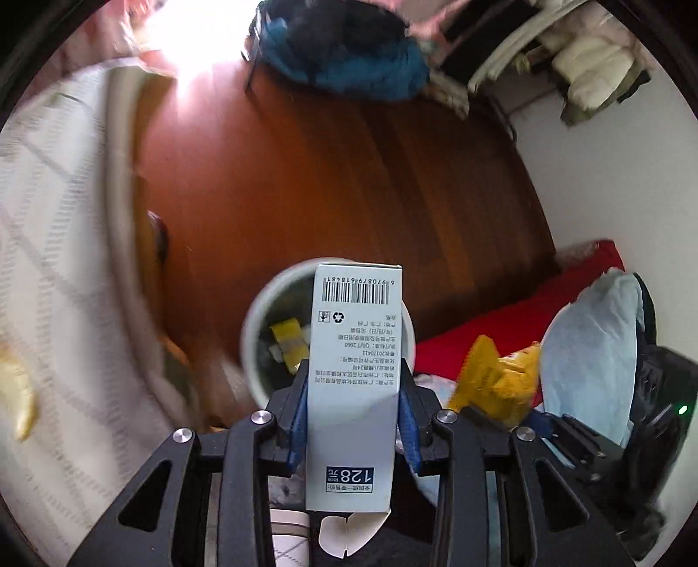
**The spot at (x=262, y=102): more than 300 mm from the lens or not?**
Yes

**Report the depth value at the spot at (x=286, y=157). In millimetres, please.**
About 645 mm

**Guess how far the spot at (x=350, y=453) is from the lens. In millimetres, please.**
About 93 mm

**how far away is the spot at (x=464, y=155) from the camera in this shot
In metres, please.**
About 1.025 m

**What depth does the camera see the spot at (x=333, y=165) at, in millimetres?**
About 709 mm

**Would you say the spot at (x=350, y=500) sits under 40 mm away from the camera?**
No

